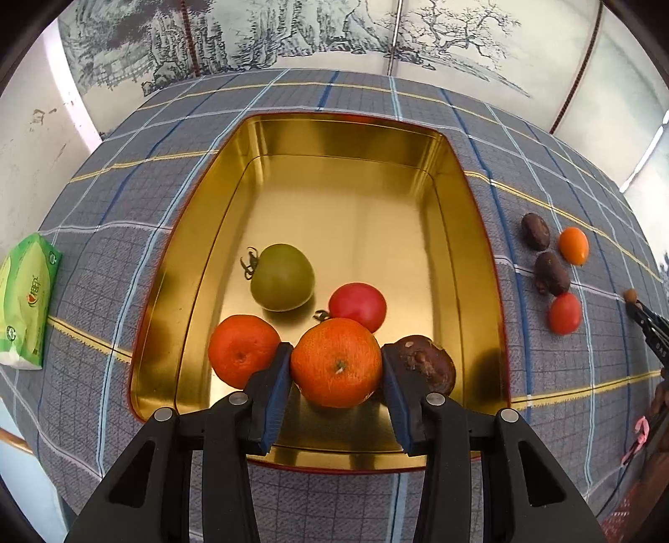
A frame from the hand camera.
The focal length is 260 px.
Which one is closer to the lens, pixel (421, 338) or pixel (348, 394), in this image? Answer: That's pixel (348, 394).
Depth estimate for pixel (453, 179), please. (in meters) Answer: The camera is 0.170 metres from pixel (453, 179).
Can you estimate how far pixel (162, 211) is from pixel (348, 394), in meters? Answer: approx 0.219 metres
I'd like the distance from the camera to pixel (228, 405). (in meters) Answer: Approximately 0.070 metres.
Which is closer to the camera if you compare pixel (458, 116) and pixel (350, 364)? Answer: It's pixel (350, 364).
